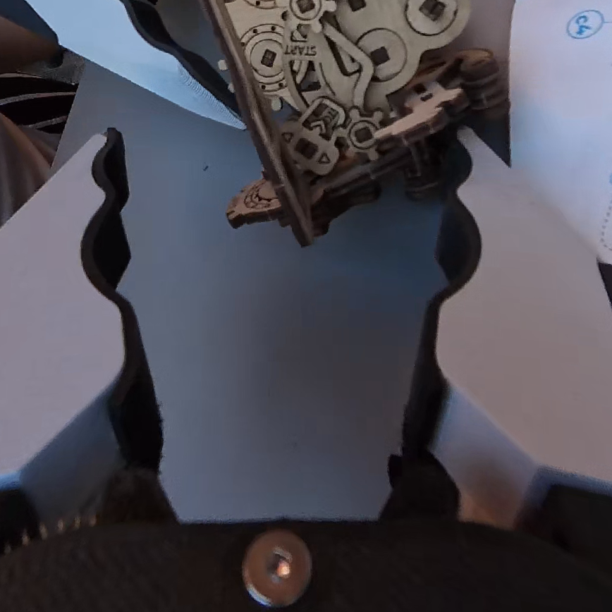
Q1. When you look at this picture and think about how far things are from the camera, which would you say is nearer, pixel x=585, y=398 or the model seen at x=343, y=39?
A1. Pixel x=585, y=398

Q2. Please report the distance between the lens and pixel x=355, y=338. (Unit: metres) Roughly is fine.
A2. About 0.16 m

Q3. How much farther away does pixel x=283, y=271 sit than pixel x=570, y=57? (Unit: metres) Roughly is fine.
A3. About 0.05 m

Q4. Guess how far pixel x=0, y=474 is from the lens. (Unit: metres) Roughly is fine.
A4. About 0.07 m

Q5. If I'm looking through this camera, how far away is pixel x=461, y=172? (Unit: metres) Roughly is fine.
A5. About 0.11 m

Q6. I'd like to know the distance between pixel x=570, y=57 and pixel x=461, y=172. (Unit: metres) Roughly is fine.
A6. About 0.05 m

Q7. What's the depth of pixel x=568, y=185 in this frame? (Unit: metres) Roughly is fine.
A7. About 0.13 m

